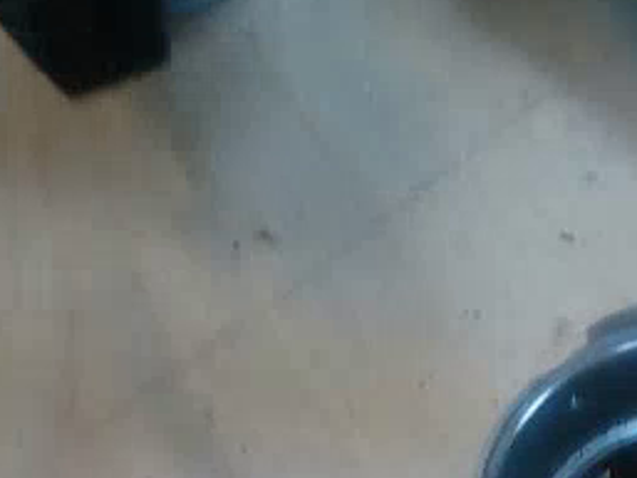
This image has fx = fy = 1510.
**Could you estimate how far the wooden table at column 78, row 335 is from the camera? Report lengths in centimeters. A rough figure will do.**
28 centimetres

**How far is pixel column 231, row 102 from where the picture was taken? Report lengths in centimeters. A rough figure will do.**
31 centimetres

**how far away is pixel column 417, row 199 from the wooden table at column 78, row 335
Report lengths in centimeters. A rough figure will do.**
7 centimetres

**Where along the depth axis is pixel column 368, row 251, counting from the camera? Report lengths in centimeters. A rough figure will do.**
28 centimetres

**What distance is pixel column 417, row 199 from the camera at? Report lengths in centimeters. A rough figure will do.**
29 centimetres

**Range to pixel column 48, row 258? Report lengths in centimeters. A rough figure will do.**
29 centimetres

